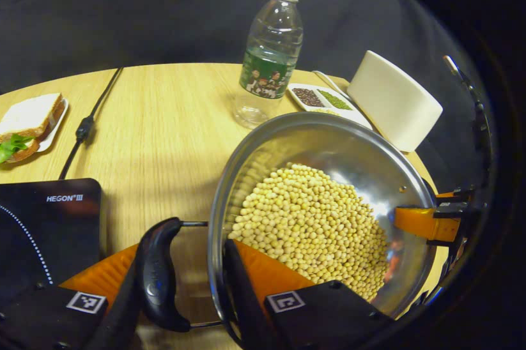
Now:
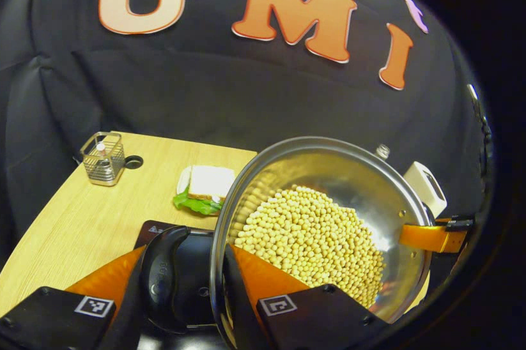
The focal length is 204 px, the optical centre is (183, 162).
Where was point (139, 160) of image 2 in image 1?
out of view
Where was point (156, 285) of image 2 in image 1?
on the gripper
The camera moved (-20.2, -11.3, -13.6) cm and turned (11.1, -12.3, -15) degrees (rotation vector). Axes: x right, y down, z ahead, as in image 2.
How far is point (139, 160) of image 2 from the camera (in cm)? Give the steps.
Same point in image 1: out of view, so can't triangulate
Estimated depth ≈ 49.2 cm
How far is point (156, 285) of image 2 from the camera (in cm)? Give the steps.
Same point in image 1: it moves with the camera, so can't triangulate
Estimated depth ≈ 9.9 cm
